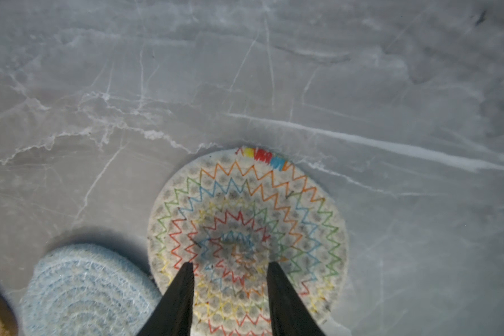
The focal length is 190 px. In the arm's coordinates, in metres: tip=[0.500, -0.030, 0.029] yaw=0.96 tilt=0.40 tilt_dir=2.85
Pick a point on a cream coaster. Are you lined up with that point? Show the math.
Cream coaster: at (248, 210)
Where the gripper would land: (233, 262)
Offset right in the picture ~ 0.008 m
Offset up in the picture ~ 0.027 m
Picture right, in the arm's axes = (cos(yaw), sin(yaw)) = (cos(0.96), sin(0.96)) = (0.574, 0.819)
Picture up, in the arm's axes = (-sin(yaw), cos(yaw)) = (-0.819, 0.574)
Move = offset right * picture right + offset up * picture up = 0.008 * (0.574, 0.819) + 0.027 * (-0.819, 0.574) = (-0.018, 0.022) m
Goal = tip + move = (0.500, -0.030) + (-0.018, 0.022) = (0.482, -0.008) m
Distance to move = sqrt((-0.018)**2 + 0.022**2) = 0.028 m
Lined up (within 0.02 m)? 0.028 >= 0.02, so no
